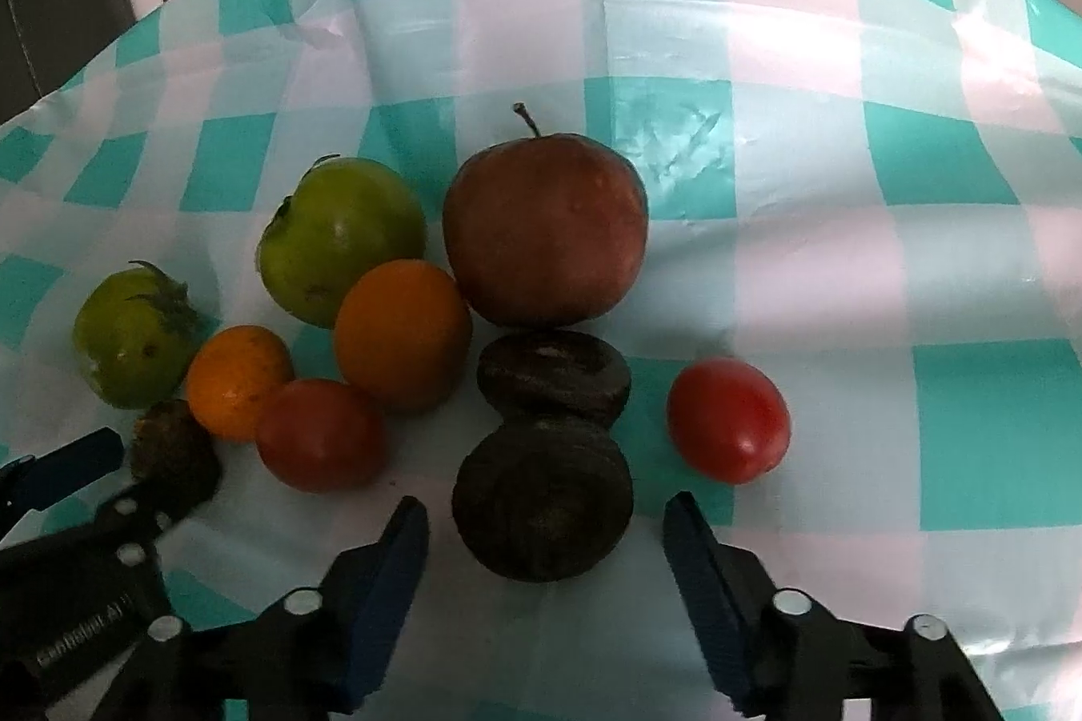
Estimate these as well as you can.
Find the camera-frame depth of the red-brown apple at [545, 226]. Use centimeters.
around 11.9 cm
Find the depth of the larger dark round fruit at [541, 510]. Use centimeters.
around 10.0 cm
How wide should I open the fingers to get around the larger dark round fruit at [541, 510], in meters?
around 0.040 m
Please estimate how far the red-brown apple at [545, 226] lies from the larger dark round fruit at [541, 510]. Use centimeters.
around 6.9 cm
